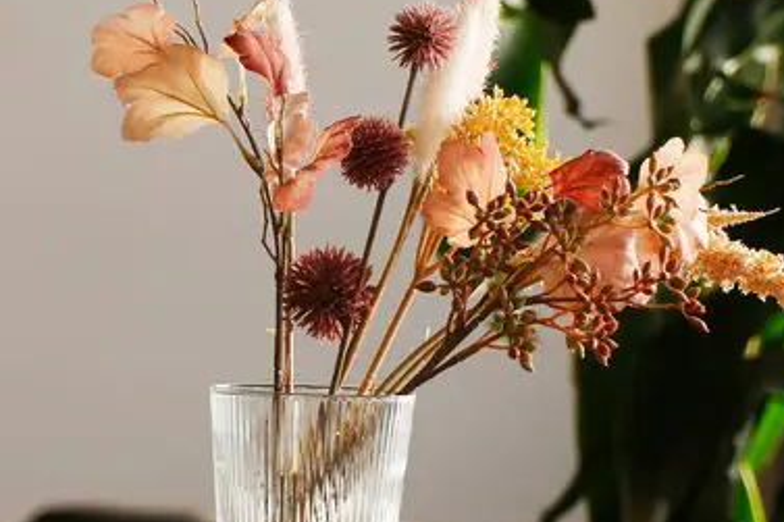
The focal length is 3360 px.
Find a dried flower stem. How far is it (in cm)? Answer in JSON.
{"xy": [371, 238], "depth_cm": 141.8}
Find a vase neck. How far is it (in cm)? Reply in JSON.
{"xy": [308, 493], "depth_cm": 143.1}
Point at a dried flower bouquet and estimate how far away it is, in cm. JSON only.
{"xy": [460, 198], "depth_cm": 139.7}
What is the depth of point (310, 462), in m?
1.428
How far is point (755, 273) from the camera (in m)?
1.416
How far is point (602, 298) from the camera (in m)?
1.394
